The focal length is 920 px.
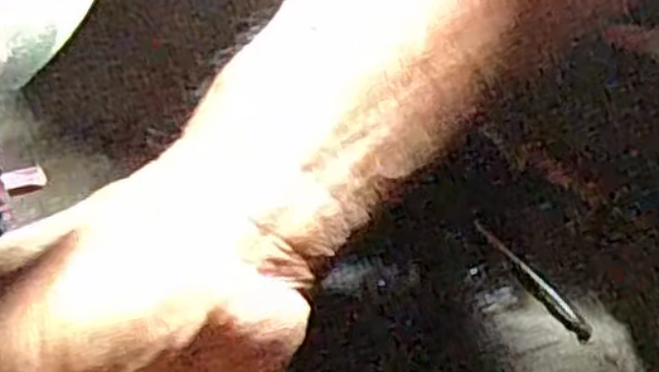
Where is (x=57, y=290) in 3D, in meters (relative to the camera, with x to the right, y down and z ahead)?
(-0.063, 0.024, 0.215)

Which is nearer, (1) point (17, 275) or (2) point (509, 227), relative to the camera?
(1) point (17, 275)

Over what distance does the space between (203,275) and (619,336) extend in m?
0.41

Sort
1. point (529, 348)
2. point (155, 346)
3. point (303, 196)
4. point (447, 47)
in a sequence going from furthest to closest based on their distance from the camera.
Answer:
1. point (529, 348)
2. point (447, 47)
3. point (303, 196)
4. point (155, 346)

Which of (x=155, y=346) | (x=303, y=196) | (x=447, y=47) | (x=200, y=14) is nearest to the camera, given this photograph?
(x=155, y=346)

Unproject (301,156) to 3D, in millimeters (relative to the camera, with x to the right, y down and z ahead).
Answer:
(-7, -8, 246)

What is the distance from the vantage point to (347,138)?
0.25 meters

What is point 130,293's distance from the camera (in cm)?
21.9

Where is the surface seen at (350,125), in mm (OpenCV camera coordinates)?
(6, -17, 254)

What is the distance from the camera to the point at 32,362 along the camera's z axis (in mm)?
213

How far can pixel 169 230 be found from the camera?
0.749 feet

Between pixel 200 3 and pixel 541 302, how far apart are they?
0.38 metres

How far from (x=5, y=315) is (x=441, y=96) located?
0.442 feet

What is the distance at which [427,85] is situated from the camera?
0.27 meters

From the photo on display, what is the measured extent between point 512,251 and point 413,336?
0.08 m

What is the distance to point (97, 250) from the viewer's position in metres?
0.22

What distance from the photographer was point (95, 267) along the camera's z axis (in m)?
0.22

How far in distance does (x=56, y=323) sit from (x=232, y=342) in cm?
4.7

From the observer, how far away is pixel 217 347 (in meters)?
0.24

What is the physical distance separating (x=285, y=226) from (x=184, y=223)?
0.03m

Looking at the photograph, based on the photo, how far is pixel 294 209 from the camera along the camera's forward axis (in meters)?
0.24

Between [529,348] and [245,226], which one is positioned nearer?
[245,226]

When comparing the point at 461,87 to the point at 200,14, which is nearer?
the point at 461,87
